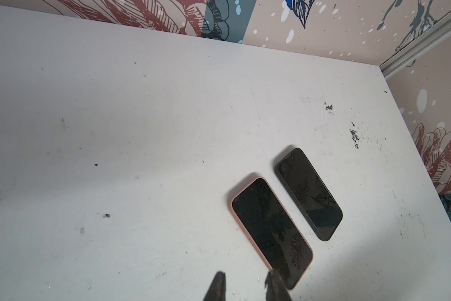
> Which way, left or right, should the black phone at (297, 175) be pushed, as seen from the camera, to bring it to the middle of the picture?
left
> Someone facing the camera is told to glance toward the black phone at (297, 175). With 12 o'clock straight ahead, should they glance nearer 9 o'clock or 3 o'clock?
9 o'clock
